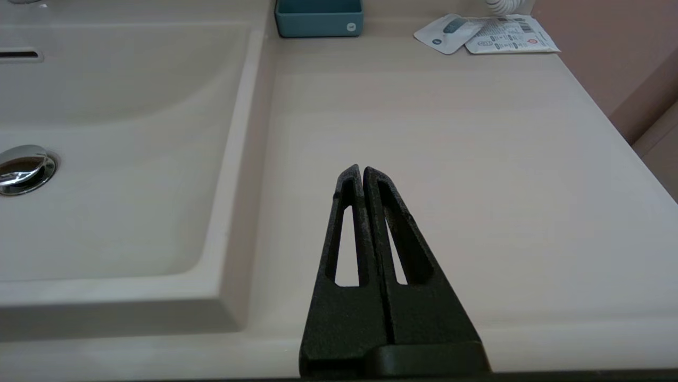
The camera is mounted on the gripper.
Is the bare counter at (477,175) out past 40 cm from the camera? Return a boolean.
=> False
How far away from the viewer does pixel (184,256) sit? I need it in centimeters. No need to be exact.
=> Estimated at 29 cm.
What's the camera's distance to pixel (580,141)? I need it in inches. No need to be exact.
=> It's 13 in away.
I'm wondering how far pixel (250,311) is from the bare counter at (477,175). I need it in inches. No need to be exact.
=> Somewhere around 9 in.
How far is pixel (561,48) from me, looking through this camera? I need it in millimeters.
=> Somewhere near 528 mm.
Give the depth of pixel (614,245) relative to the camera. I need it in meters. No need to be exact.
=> Its depth is about 0.26 m.
